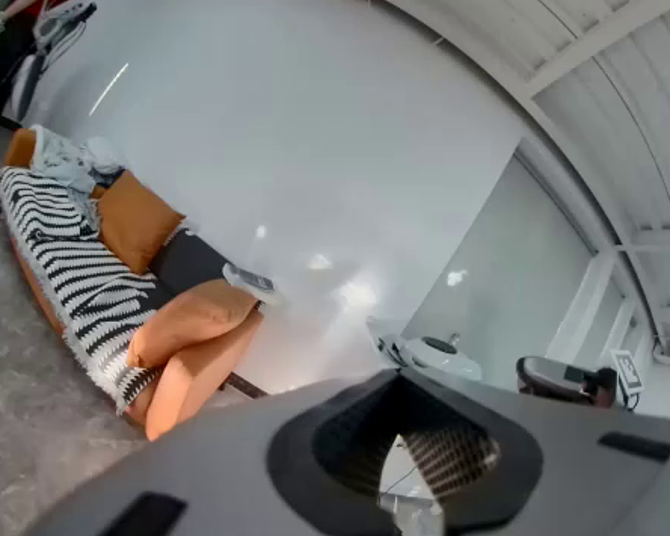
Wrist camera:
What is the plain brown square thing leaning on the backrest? a cushion
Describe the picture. A tilted wide-angle view shows an orange-brown couch with a throw and cushion against a pale wall, with grey gripper hardware in the foreground.
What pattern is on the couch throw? black and white stripes
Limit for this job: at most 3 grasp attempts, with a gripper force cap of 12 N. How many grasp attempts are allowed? 3 attempts
Tell me how much more distant the surface at <571, 251> is than the spot at <251, 278>. roughly 10.6in
